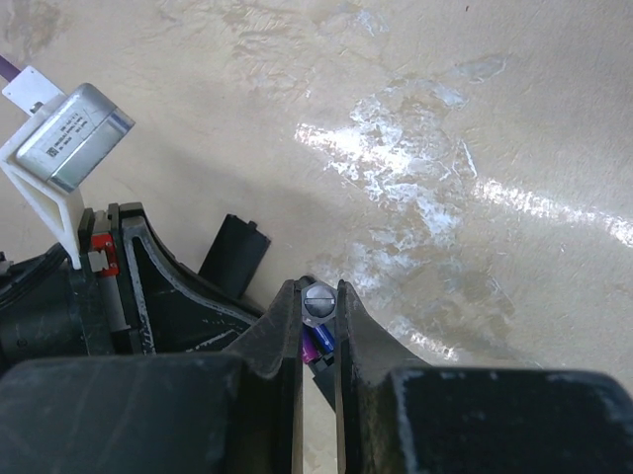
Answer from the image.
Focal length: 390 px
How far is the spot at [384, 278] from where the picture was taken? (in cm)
24.0 centimeters
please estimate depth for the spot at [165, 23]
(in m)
0.307 meters
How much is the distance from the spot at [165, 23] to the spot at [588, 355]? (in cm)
36.9 centimeters
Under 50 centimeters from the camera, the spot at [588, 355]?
yes
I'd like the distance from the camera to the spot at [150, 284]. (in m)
0.189 meters
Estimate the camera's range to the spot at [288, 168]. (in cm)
26.5 centimeters
